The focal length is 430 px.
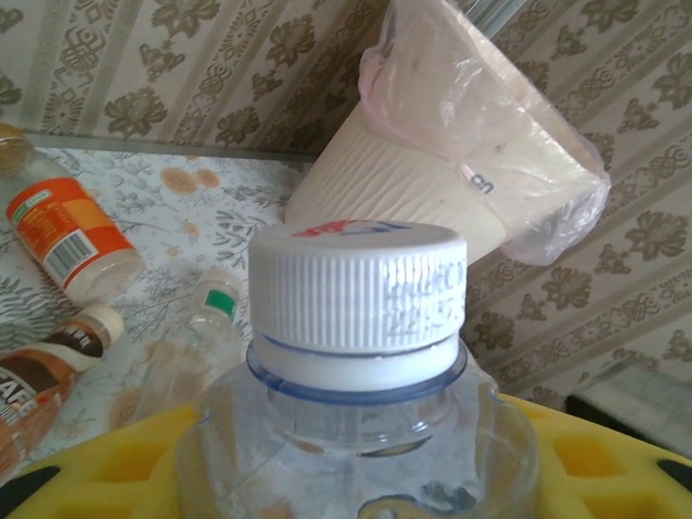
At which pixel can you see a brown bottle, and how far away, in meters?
(34, 391), 0.239 meters

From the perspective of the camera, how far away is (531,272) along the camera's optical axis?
664mm

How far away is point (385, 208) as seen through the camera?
17.21 inches

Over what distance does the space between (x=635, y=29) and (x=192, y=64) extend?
54.7 cm

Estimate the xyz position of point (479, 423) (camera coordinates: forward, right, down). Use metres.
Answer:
(0.080, 0.025, 0.031)

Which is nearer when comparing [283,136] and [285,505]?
[285,505]

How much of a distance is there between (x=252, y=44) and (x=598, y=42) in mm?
456

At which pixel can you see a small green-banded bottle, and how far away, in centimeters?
(217, 308), 35.8 centimeters

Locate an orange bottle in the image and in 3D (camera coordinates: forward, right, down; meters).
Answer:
[73, 242], at (0.302, -0.193, -0.012)

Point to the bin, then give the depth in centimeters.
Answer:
(377, 181), 43.3 centimeters

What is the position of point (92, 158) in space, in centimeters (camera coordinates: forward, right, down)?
(42.6, -25.3, -10.1)

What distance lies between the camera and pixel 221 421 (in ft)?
0.260

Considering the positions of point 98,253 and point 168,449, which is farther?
point 98,253

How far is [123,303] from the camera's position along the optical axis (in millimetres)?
360

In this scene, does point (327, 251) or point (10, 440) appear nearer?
point (327, 251)

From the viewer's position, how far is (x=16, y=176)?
32.2 cm

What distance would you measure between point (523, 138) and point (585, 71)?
335 mm

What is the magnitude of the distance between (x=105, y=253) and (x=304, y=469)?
0.291 metres

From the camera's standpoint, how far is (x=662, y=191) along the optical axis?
548 millimetres

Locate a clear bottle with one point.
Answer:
(355, 435)

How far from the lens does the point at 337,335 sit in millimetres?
71

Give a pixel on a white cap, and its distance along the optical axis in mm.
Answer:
(360,308), 70 mm

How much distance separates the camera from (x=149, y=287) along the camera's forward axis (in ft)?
1.260
